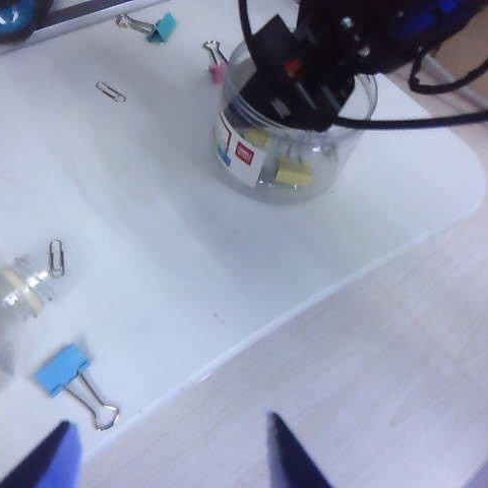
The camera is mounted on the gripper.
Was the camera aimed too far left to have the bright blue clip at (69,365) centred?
no
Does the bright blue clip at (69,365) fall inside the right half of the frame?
no
